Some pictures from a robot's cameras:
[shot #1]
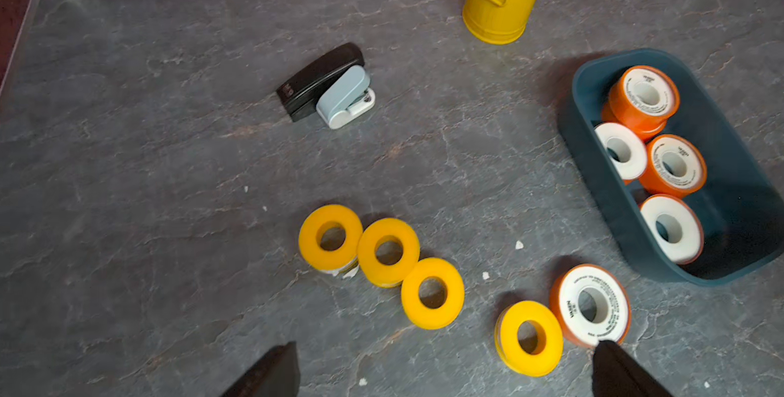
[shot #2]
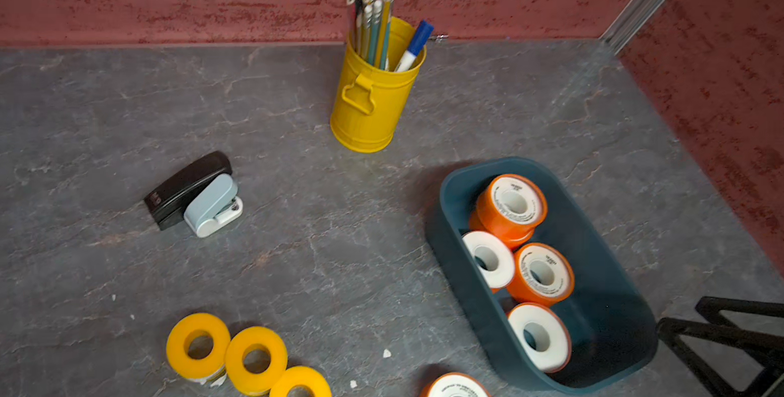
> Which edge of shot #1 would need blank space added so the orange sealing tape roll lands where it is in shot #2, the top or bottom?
top
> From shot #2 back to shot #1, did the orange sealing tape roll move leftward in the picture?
no
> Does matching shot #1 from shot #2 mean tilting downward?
yes
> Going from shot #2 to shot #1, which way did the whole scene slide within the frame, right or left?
right
